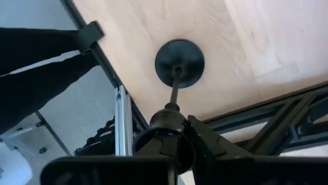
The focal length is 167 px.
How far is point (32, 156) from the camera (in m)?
1.90
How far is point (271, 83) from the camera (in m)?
0.21
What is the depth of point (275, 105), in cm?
20.6
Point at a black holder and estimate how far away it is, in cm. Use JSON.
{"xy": [179, 63], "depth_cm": 22.5}
